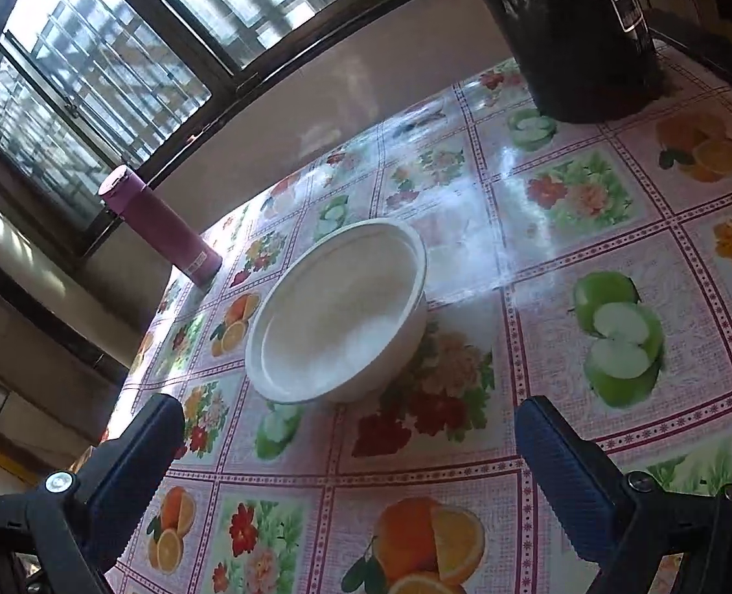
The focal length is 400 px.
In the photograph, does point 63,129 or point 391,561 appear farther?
point 63,129

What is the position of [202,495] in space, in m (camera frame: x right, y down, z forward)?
(-0.142, 0.177, 0.300)

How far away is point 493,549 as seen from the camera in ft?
0.524

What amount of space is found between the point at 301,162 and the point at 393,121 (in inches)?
32.98

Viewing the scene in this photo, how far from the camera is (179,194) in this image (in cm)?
142.7

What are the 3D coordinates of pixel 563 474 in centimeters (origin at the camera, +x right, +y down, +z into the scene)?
(4.6, 4.2, 7.9)

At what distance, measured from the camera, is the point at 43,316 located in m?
1.475

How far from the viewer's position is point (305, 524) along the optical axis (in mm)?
228

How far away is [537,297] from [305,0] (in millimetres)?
1278

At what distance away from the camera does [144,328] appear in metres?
1.971

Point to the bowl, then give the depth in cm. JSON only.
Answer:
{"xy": [337, 316], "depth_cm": 32.5}

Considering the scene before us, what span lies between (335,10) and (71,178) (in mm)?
1500

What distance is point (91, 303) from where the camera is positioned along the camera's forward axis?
1.699 meters

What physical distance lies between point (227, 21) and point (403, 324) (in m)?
1.370

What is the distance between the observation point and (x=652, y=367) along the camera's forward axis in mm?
165

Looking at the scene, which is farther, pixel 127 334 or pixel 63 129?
pixel 127 334

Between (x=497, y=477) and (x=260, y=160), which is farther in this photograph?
(x=260, y=160)

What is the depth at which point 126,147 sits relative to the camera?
1422 mm
